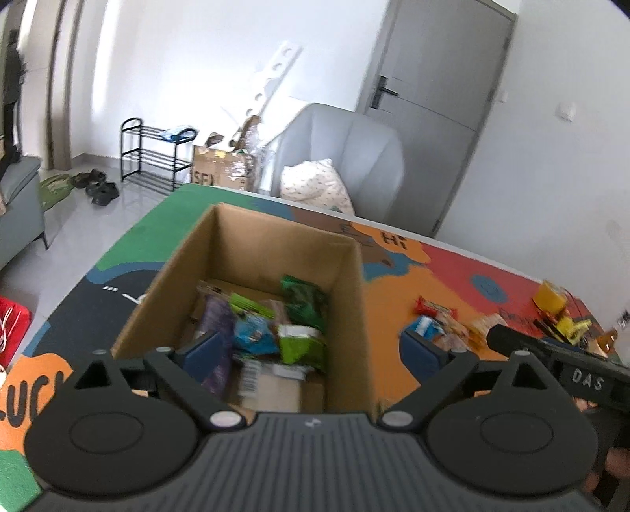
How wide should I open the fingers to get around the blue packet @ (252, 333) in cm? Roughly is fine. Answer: About 3 centimeters
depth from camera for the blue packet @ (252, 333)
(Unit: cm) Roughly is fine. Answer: About 24 centimeters
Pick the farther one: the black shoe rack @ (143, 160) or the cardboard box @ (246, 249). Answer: The black shoe rack
